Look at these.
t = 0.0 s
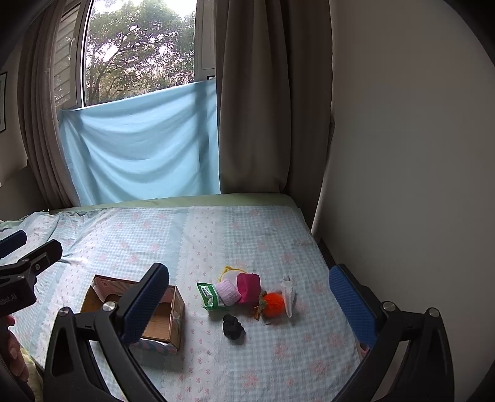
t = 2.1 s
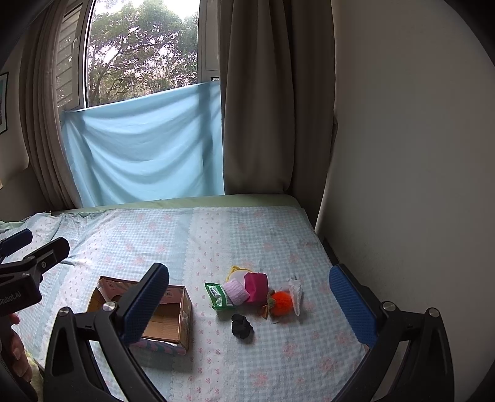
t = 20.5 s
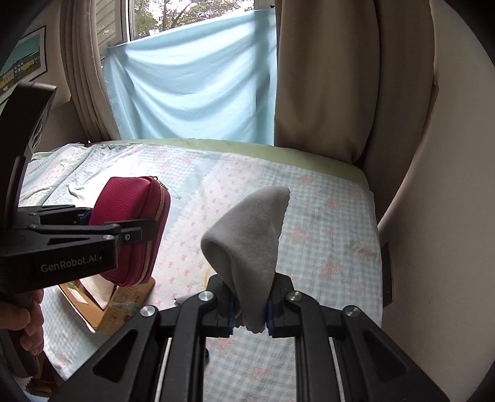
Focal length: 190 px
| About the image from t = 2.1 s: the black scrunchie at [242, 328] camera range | 17.0 inches |
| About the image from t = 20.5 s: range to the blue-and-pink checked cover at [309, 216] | 18.6 inches |
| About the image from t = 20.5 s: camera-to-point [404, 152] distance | 18.7 inches |
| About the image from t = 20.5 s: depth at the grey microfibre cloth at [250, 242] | 3.3 inches |
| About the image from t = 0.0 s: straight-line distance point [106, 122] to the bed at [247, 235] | 45.0 inches |
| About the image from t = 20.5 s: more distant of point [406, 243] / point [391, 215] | point [391, 215] |
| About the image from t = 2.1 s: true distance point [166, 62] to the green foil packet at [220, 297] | 48.5 inches |
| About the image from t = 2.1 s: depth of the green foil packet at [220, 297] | 19.9 inches |
